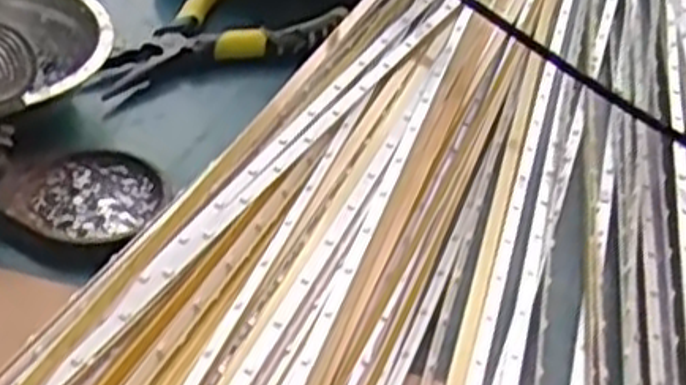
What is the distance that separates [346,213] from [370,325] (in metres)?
0.051

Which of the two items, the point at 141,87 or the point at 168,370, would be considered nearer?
the point at 168,370

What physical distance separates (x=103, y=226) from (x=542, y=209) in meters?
0.194

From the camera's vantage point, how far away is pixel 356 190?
0.432m

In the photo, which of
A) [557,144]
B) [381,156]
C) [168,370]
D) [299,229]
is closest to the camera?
[168,370]

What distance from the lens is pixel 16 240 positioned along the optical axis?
41.2 cm

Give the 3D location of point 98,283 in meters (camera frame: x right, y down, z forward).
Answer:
(-0.090, 0.034, 0.374)

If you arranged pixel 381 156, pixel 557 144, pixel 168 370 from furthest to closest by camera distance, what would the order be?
1. pixel 557 144
2. pixel 381 156
3. pixel 168 370

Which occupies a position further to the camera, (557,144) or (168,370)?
(557,144)

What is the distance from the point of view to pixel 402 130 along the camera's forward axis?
464mm

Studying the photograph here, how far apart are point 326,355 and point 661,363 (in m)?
0.128

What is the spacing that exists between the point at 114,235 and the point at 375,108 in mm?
139

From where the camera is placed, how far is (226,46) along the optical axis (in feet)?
1.742

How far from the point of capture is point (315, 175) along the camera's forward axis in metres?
0.437

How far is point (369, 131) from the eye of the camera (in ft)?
1.552

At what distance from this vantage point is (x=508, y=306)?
0.414 m

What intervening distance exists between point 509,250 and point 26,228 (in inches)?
7.98

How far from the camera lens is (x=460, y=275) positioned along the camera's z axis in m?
0.419

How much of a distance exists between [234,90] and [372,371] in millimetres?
199

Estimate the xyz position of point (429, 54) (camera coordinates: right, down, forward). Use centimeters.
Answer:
(4.6, -7.4, 54.8)

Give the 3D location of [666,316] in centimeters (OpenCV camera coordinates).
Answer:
(12.5, 4.8, 41.0)

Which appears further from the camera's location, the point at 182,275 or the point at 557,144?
the point at 557,144

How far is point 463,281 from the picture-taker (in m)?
0.418
